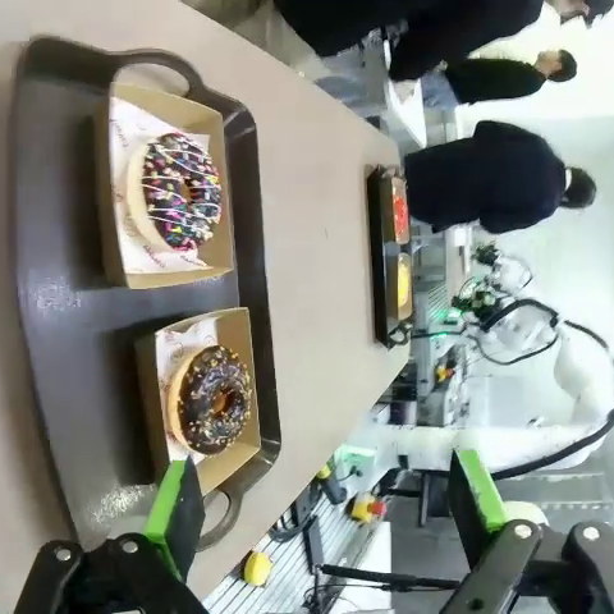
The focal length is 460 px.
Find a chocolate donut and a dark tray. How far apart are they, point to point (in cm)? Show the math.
Chocolate donut: at (210, 403), depth ≈ 37.2 cm
Dark tray: at (82, 322), depth ≈ 28.8 cm
Gap across the image ≈ 9.8 cm
Depth gap = 37.2 - 28.8 = 8.4 cm
Total distance = sqrt(gap across the image^2 + depth gap^2) = sqrt(9.8^2 + 8.4^2) = 12.9 cm
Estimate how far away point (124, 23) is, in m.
0.305
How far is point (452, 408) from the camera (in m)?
2.844
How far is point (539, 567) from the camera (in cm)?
8.6
